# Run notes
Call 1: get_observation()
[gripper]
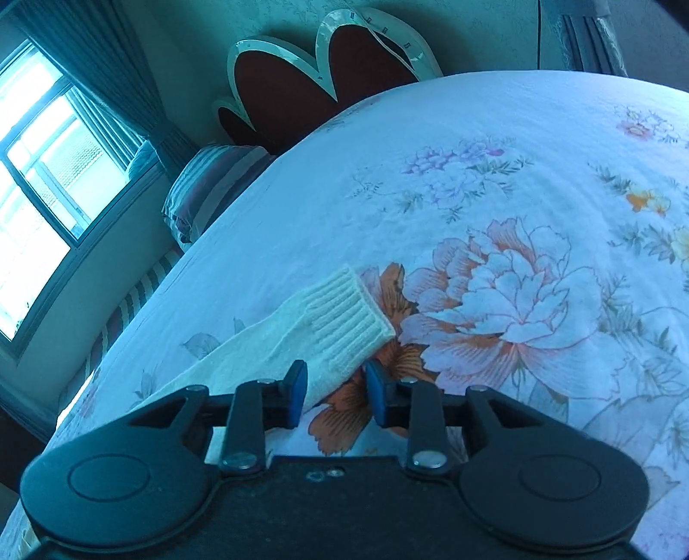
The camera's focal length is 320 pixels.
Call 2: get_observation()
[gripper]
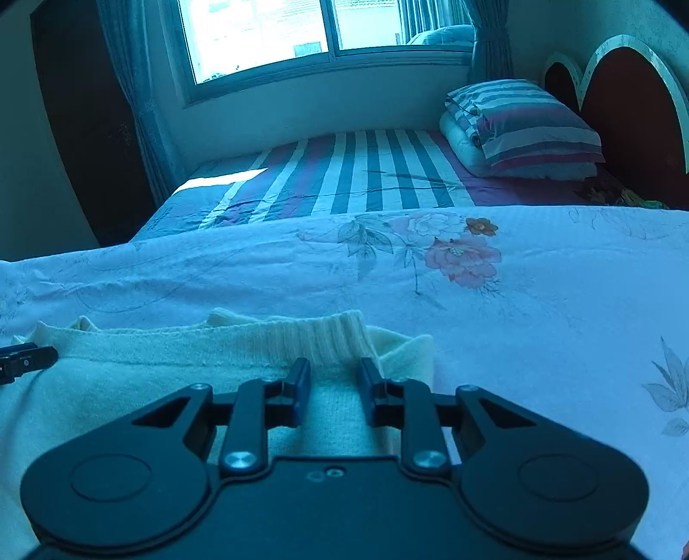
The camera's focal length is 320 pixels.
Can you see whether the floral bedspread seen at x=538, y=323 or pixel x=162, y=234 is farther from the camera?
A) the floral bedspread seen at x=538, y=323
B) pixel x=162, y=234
B
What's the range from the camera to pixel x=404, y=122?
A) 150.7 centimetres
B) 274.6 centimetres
A
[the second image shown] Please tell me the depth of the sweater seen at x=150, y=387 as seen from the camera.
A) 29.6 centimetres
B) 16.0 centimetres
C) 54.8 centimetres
B
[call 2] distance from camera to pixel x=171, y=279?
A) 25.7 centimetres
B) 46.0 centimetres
A
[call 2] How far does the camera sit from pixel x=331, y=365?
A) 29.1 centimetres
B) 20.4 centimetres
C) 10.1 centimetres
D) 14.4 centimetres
D
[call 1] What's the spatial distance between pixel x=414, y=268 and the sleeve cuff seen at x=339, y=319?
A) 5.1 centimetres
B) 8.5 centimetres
A
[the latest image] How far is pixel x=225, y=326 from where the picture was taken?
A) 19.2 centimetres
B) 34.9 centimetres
A
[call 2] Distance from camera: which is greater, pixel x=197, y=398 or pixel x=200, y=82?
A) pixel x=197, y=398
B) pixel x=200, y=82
B
